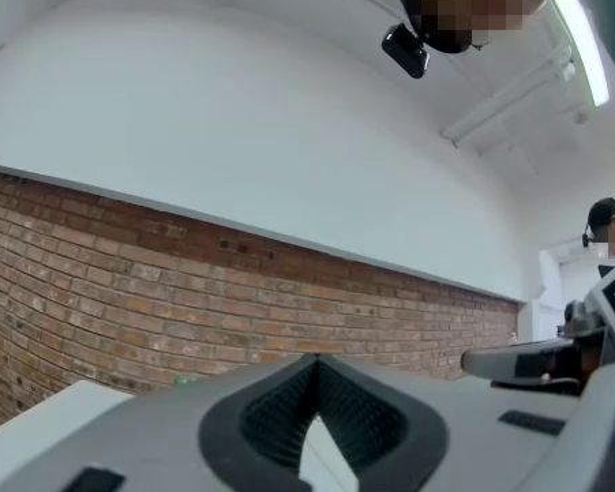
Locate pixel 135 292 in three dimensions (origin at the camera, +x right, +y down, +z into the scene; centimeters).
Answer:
(-61.9, 16.1, 61.3)

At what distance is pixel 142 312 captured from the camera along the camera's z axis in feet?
1.98

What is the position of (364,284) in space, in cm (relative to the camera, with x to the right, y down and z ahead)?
(28.1, 18.8, 97.8)

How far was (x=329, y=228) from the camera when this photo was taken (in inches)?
31.90

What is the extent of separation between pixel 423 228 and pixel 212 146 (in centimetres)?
110.0

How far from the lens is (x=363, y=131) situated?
1068mm

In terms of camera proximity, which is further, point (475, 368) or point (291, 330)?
point (291, 330)

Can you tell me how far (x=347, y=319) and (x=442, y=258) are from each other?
2.228 feet

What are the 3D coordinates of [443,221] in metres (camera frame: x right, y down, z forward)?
(0.866, -0.163, 1.158)

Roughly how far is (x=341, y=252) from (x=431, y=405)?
0.80 metres

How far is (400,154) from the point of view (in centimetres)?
115.1

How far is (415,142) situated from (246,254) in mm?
1354

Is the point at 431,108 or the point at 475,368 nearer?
the point at 475,368

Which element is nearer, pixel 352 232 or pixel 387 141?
pixel 352 232

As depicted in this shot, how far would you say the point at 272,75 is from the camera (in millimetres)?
919

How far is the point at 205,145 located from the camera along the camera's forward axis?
27.49 inches

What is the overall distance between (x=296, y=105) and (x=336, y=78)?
0.50 meters

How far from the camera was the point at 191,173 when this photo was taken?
655 millimetres

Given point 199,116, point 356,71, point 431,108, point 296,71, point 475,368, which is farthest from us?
point 431,108

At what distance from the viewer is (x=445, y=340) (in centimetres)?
111.2

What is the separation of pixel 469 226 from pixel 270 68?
66.49 inches

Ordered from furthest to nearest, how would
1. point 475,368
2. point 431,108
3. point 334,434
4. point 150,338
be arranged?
point 431,108, point 150,338, point 475,368, point 334,434

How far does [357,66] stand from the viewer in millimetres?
1292
